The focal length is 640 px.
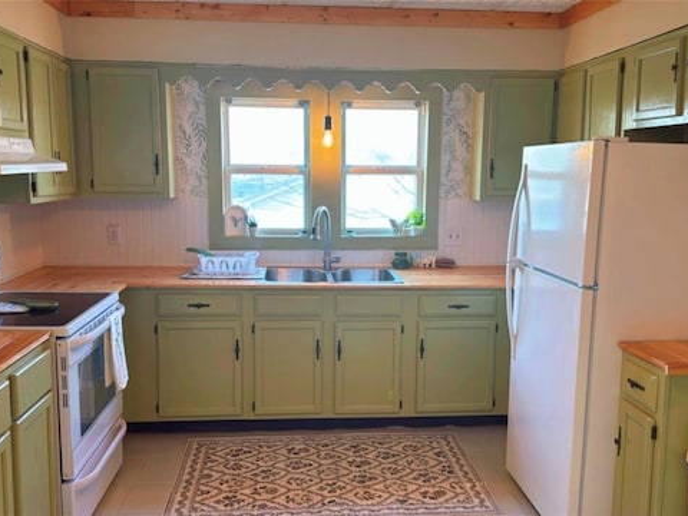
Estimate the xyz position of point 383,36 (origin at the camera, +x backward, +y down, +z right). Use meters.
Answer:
(-3.90, -1.35, 0.24)

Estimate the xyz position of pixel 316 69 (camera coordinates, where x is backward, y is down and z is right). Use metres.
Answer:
(-3.91, -1.15, -0.17)

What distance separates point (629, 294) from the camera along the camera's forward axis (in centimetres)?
243

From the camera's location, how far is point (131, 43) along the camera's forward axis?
3805 mm

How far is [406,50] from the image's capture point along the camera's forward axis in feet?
12.9

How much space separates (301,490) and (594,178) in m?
2.00

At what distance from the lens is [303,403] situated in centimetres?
378

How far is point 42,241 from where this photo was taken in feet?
13.6

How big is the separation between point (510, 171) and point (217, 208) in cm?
190

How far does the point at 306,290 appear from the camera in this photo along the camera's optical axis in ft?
12.0

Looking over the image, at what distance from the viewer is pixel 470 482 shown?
3.25 meters

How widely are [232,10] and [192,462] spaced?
2.60 metres

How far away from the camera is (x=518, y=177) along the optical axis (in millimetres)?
4039

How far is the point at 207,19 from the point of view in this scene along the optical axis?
382 cm

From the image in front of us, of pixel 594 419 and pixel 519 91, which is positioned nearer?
pixel 594 419

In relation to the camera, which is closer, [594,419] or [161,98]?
[594,419]

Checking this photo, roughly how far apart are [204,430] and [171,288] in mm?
906

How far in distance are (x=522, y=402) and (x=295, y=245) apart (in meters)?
1.85

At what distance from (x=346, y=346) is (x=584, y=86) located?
79.8 inches

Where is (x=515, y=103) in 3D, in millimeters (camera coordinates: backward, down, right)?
(-3954, -957, 1065)

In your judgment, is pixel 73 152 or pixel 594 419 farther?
pixel 73 152
